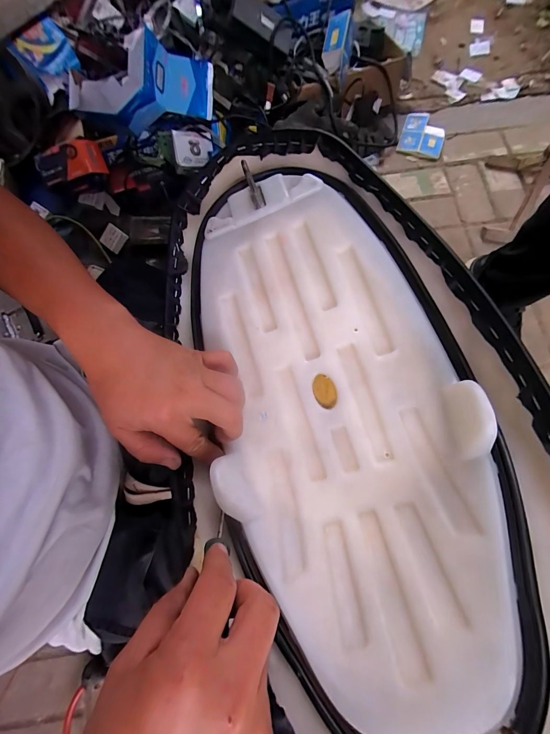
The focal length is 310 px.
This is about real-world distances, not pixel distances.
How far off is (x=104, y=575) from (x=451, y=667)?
0.937 feet

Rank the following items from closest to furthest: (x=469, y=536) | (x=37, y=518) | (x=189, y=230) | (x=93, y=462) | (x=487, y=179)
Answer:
(x=469, y=536) → (x=37, y=518) → (x=93, y=462) → (x=189, y=230) → (x=487, y=179)

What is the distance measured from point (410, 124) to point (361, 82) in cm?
19.3

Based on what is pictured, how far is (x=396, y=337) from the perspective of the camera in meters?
0.275

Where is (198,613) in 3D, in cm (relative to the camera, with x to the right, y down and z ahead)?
(-3.6, 11.7, 14.9)

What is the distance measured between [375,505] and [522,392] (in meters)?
0.138

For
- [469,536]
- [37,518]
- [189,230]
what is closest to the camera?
[469,536]

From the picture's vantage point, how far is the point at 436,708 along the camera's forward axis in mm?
164

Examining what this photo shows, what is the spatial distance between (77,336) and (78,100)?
83.1cm

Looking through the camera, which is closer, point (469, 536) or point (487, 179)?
point (469, 536)

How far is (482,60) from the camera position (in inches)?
38.81

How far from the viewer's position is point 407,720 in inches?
6.46

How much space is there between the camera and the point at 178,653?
0.440ft

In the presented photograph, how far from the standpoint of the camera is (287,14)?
0.850 meters

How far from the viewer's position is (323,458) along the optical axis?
282mm

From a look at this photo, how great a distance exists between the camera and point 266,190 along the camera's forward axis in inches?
13.32

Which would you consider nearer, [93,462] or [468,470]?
[468,470]

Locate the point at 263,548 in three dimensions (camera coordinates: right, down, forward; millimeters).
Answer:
(-9, 141, 242)

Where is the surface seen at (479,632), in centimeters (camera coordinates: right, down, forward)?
(11.6, 15.0, 17.7)

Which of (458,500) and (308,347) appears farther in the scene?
(308,347)

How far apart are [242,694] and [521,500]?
197 mm

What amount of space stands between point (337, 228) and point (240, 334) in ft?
0.471

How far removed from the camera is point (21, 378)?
10.48 inches
